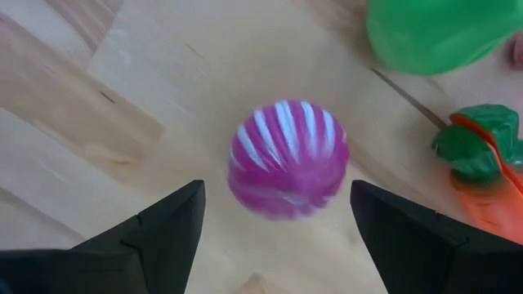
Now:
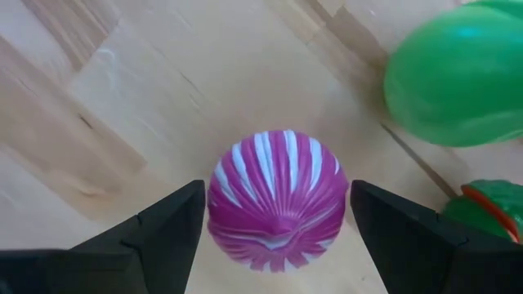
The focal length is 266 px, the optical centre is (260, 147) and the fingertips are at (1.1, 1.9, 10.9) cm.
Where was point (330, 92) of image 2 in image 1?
[321, 45]
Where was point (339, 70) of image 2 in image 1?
[328, 23]
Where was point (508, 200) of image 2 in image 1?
[488, 118]
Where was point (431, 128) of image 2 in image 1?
[410, 59]
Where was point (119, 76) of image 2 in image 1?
[131, 53]
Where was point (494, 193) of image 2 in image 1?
[474, 113]
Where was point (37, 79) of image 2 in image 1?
[62, 65]
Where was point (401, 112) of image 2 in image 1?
[384, 50]
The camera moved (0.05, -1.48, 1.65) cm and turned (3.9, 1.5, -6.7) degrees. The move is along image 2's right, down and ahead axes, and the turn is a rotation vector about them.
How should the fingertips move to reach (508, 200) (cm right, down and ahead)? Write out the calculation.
In image 1: (488, 118)
Lens distortion: small
Corrected for the turn = (488, 118) rotated by (-3.9, -1.5, 6.7) degrees = (477, 162)
Shift in y = 162 - 200 = -38 px
Pixels from centre = 162 - 147 = 15 px
Depth = (focal length * move down - pixels from centre * move ahead) / shift = (266 * (-1.48) - 15 * 1.65) / (-38) = (-393.68 - 24.75) / (-38) = -418.43 / (-38) = 11.0 cm
Right of the camera = (x - centre x) * depth / focal length = (508 - 260) * 11.0 / 266 = 10.3 cm
Down from the camera = (y - centre y) * depth / focal length = (200 - 147) * 11.0 / 266 = 2.2 cm
Offset = (right, down, depth) - fingertips = (10.3, 2.2, 11.0) - (1.1, 1.9, 10.9) = (9.2, 0.3, 0.1) cm
Would closing now pinch that exact spot? no
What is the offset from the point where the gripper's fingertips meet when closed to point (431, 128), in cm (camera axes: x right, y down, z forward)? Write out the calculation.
In image 1: (410, 59)
Lens distortion: small
Corrected for the turn = (410, 59) rotated by (-3.9, -1.5, 6.7) degrees = (406, 97)
Shift in y = 97 - 128 = -31 px
Pixels from centre = 97 - 147 = -50 px
Depth = (focal length * move down - pixels from centre * move ahead) / shift = (266 * (-1.48) - (-50) * 1.65) / (-31) = (-393.68 - (-82.5)) / (-31) = -311.18 / (-31) = 10.0 cm
Right of the camera = (x - centre x) * depth / focal length = (431 - 260) * 10.0 / 266 = 6.4 cm
Down from the camera = (y - centre y) * depth / focal length = (128 - 147) * 10.0 / 266 = -0.7 cm
Offset = (right, down, depth) - fingertips = (6.4, -0.7, 10.0) - (1.1, 1.9, 10.9) = (5.3, -2.6, -0.9) cm
Would closing now pinch that exact spot? no
